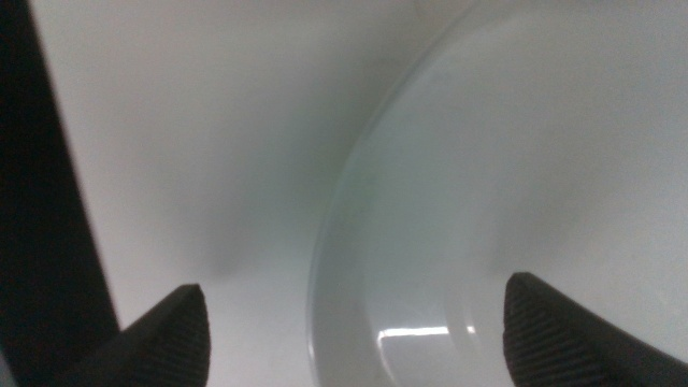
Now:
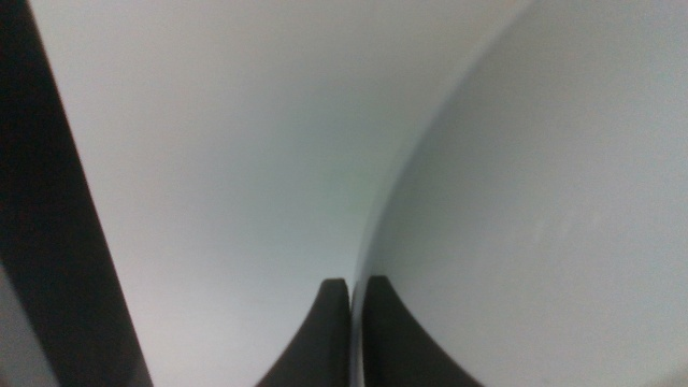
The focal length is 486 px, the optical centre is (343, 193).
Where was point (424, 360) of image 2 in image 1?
on the gripper
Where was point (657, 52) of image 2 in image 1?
out of view
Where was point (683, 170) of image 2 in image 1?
out of view
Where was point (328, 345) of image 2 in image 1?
on the gripper
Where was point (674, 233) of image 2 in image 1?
out of view
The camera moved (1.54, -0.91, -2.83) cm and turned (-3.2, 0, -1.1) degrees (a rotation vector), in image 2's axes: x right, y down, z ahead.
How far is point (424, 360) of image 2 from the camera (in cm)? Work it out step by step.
Same point in image 1: it moves with the camera, so can't triangulate
Estimated depth ≈ 8.1 cm
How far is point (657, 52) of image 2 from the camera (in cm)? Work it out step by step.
Same point in image 1: out of view, so can't triangulate
Estimated depth ≈ 12.4 cm
